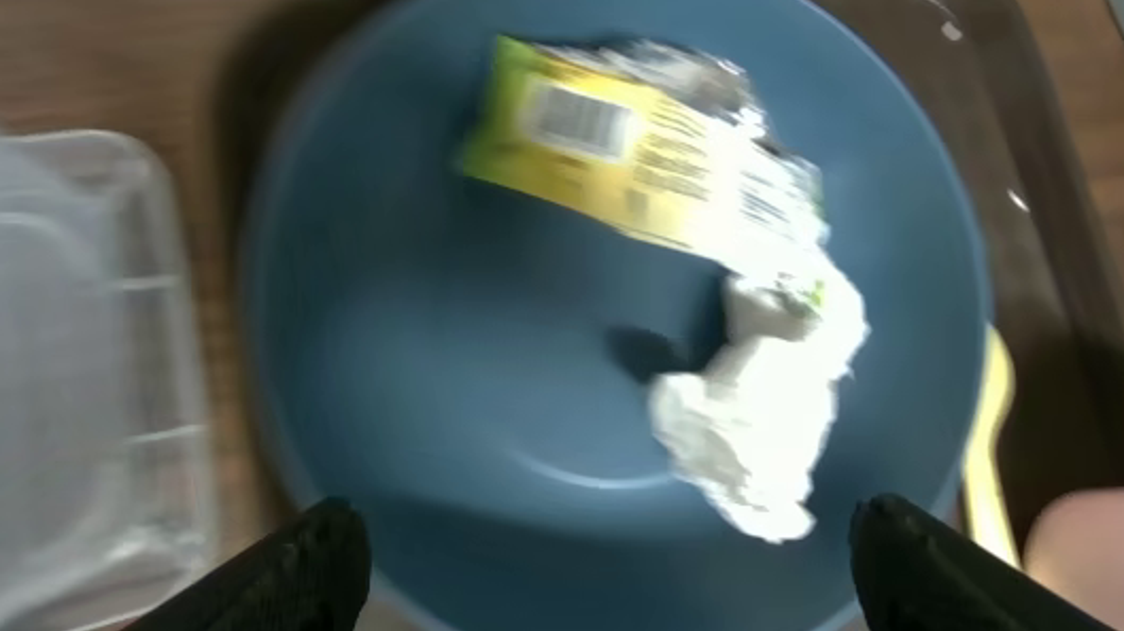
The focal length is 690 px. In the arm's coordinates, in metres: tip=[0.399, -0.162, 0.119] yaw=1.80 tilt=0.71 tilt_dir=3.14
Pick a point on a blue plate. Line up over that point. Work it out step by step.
Blue plate: pixel (464, 319)
Going straight down, the gripper lands at: (522, 486)
Error right in the picture ≈ -0.021 m
Error up in the picture ≈ 0.051 m
Picture right, in the arm's axes = (cos(yaw), sin(yaw)) = (cos(1.80), sin(1.80)) = (-0.227, 0.974)
Picture up, in the arm's axes = (-sin(yaw), cos(yaw)) = (-0.974, -0.227)
Move = error right × picture right + error up × picture up = -0.021 × (-0.227, 0.974) + 0.051 × (-0.974, -0.227) = (-0.045, -0.032) m
New position = tip + move = (0.399, -0.162) + (-0.045, -0.032) = (0.354, -0.194) m
Distance to move = √((-0.045)² + (-0.032)²) = 0.055 m
Lined up already (within 0.02 m)? 0.055 ≥ 0.02, so no
